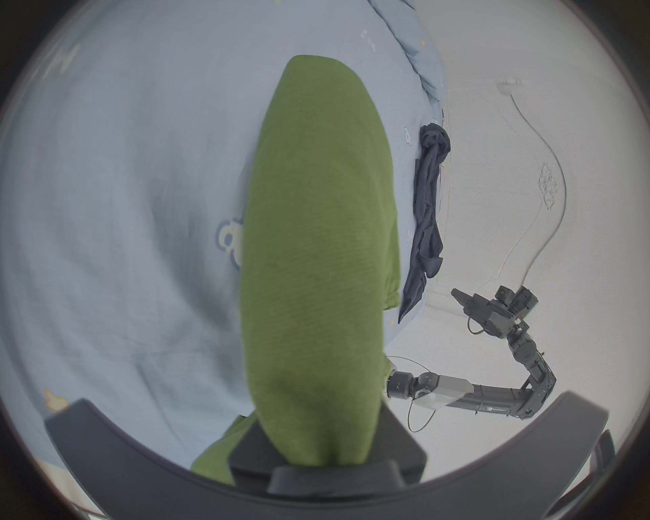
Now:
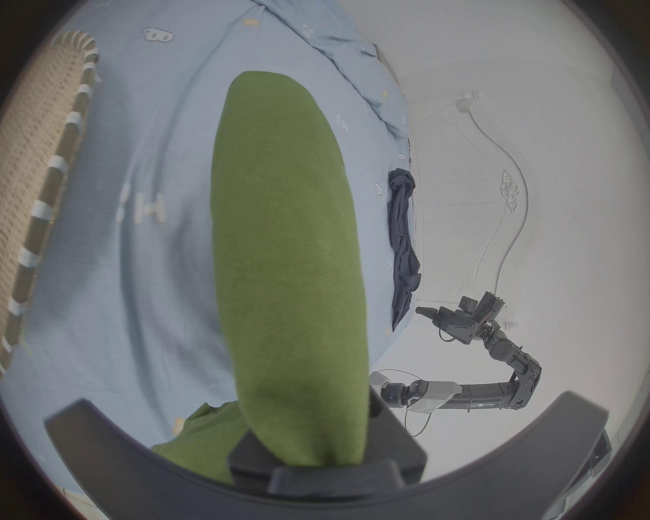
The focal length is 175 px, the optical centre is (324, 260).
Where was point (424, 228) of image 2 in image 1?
[450, 209]
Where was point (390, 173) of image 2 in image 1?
[422, 127]
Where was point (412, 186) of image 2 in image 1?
[447, 148]
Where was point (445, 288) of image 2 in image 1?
[465, 281]
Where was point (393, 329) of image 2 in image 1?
[399, 320]
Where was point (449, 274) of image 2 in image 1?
[471, 267]
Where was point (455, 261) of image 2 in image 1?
[481, 253]
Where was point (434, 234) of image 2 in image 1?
[461, 218]
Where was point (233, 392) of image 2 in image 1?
[117, 377]
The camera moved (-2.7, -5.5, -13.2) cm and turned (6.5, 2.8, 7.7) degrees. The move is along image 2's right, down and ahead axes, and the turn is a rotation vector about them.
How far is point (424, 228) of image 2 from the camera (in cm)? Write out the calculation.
Same point in image 1: (450, 209)
Lens distortion: too large to triangulate
Estimated depth ≈ 91.9 cm
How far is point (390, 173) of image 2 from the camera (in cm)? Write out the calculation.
Same point in image 1: (422, 127)
Lens distortion: too large to triangulate
Estimated depth ≈ 58.5 cm
